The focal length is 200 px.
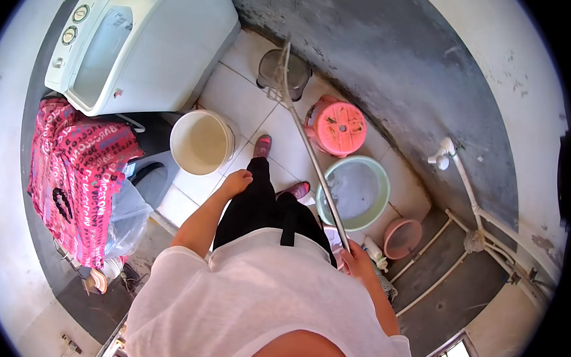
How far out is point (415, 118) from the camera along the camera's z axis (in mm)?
687

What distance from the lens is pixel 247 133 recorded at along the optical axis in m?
1.20

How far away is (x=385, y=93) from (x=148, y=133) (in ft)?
4.78

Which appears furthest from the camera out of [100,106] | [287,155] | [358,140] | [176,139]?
[287,155]

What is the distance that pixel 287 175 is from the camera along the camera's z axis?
1.26 metres

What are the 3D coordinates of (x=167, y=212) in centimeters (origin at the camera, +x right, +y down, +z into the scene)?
(-86.6, 25.1, 127.2)

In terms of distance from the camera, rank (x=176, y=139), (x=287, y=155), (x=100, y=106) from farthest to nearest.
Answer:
(x=287, y=155), (x=176, y=139), (x=100, y=106)

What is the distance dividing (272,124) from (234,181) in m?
0.73

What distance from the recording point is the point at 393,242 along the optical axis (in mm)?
1364

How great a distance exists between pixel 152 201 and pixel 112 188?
2.252ft

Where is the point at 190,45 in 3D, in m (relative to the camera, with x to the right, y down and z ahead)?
(-0.378, -0.554, 0.612)

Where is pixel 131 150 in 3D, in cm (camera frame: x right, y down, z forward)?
(-61.0, -11.6, 61.2)

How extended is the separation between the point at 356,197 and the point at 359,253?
2.765 feet

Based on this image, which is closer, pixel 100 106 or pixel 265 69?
pixel 100 106

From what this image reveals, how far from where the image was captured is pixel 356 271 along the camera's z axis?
43.4 centimetres

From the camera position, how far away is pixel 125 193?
60.1 centimetres

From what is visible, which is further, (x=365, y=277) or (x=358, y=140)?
(x=358, y=140)

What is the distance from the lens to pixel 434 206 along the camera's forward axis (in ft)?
4.17

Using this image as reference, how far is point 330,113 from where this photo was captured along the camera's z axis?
909 mm

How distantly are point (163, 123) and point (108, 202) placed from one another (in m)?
1.01

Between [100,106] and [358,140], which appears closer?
[100,106]

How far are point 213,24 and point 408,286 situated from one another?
76.43 inches

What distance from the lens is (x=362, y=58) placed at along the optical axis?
610 mm
